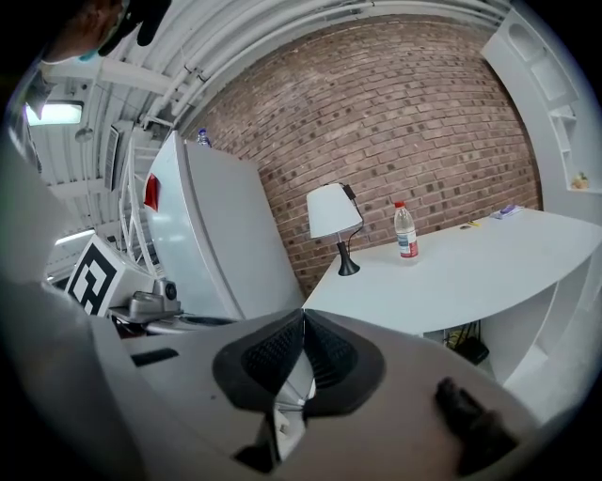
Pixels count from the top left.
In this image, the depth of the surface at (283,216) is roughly 37.4 inches.
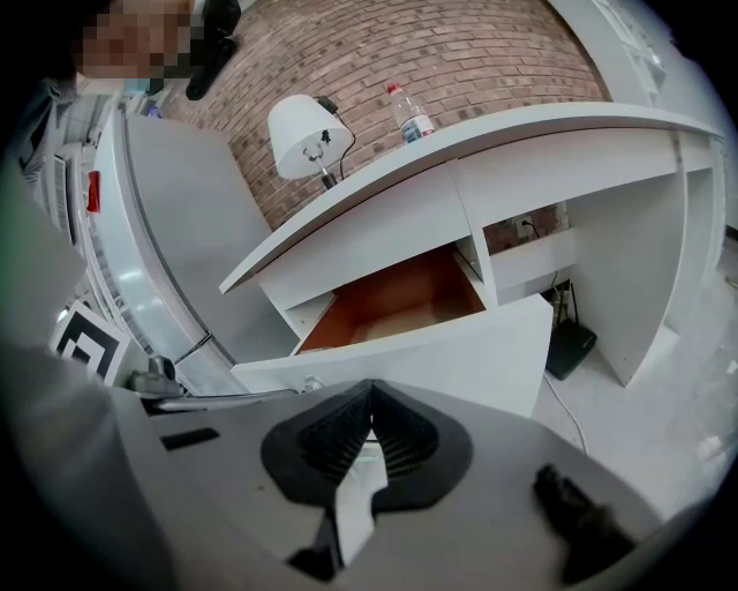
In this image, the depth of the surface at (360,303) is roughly 15.5 inches.
